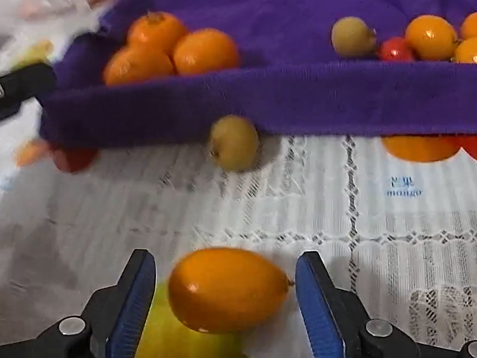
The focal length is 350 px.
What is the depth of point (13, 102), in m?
0.142
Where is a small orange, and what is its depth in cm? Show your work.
Location: (204, 51)
Edges: (173, 56), (235, 45)
Span in the image = √((235 - 173)² + (56 - 45)²) = 63 px
Actual span ≈ 3.8 cm
Depth = focal length · actual span / span in the image = 350 · 3.8 / 63 = 21.1 cm
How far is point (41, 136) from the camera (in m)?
0.219
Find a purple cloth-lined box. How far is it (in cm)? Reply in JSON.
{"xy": [277, 2], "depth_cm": 27.8}
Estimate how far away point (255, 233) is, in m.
0.150
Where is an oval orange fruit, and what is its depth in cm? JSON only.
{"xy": [431, 35], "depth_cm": 17.0}
